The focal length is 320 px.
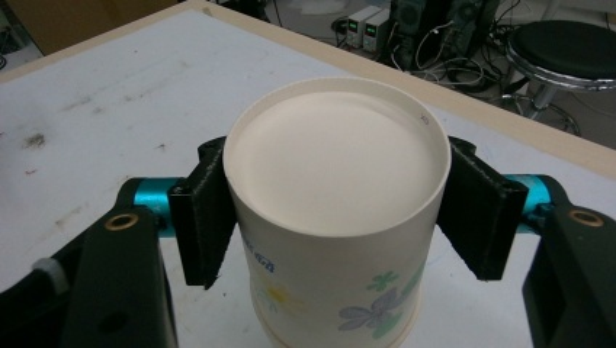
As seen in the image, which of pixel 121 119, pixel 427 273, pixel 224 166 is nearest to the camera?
pixel 224 166

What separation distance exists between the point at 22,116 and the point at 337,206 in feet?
1.63

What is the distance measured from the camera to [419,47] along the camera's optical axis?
59.10 inches

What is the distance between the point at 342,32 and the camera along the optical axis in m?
1.86

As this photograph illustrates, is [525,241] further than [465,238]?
Yes

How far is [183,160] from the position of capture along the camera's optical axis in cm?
33.7

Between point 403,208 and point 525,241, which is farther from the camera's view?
point 525,241

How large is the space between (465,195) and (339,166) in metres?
0.04

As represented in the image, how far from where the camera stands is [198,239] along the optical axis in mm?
78

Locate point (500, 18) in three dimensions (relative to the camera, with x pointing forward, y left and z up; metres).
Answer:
(1.732, -1.065, 0.861)

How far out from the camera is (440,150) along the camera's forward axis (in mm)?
87

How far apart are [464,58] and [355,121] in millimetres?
1753

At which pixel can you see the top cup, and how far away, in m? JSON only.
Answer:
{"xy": [334, 158], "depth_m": 0.090}

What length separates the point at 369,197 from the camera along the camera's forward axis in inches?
3.17

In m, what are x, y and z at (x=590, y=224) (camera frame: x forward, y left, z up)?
(0.065, -0.059, -0.011)

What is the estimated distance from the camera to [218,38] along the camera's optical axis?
517 millimetres

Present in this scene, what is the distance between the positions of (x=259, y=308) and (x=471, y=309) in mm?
181

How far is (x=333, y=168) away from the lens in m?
0.09
